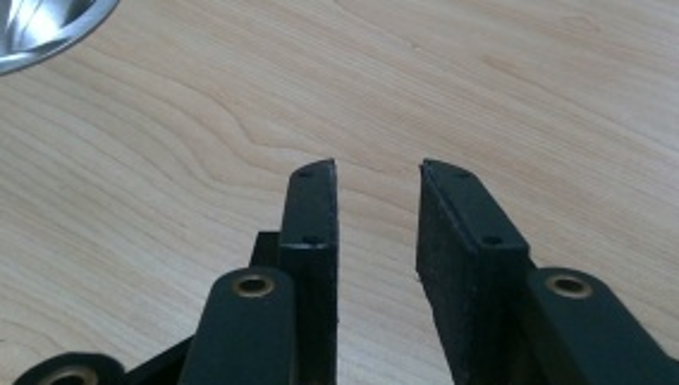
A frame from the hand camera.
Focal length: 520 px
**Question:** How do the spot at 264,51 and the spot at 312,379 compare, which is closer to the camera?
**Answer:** spot at 312,379

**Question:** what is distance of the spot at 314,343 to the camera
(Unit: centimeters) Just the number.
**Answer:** 8.0

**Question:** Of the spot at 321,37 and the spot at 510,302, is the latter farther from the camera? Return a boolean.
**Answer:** false

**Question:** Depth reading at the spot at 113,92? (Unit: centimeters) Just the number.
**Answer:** 24.2

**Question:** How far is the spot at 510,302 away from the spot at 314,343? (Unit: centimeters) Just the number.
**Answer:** 2.9

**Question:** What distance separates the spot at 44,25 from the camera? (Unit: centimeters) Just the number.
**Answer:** 25.8

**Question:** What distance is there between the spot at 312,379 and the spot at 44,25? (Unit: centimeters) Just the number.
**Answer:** 25.6

